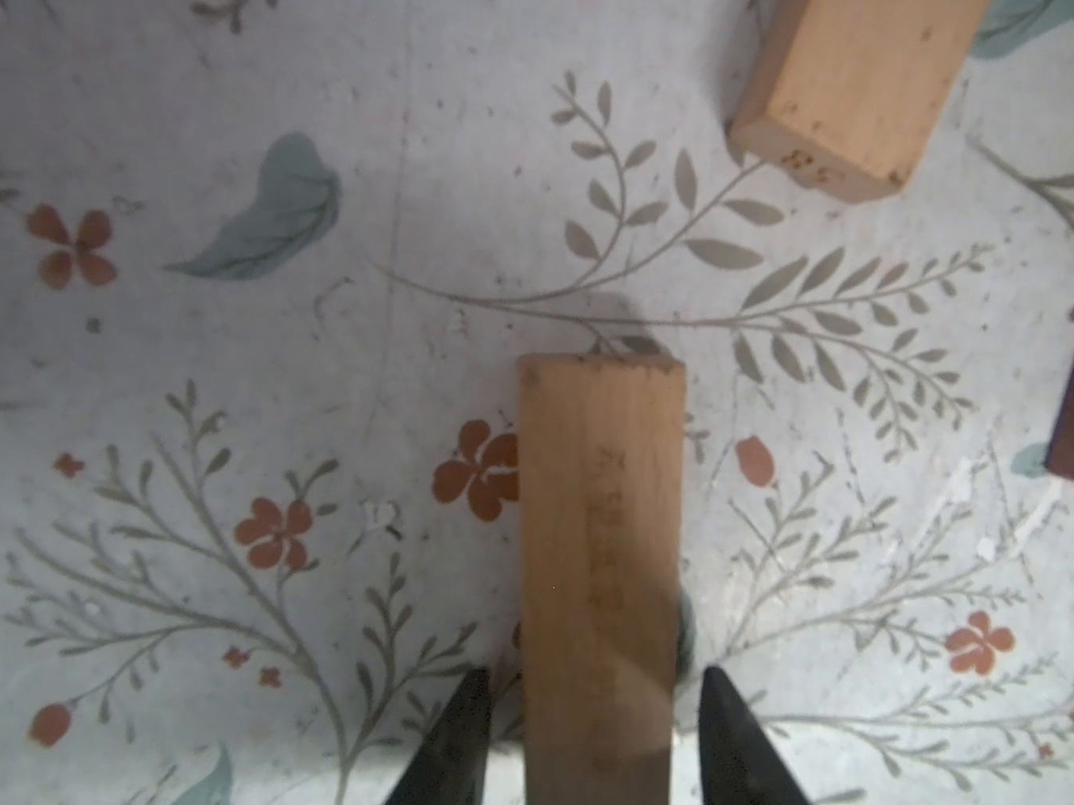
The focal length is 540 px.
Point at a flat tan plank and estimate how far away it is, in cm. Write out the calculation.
Pixel: (601, 536)
Endpoints: (521, 596), (681, 598)
Apparent span = √((681 - 521)² + (598 - 596)²) = 160 px
Real span ≈ 2.5 cm
Depth = focal length × real span / apparent span = 540 × 2.5 / 160 = 8.4 cm
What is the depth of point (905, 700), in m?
0.110
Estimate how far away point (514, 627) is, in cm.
9.7
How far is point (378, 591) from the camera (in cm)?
9.3
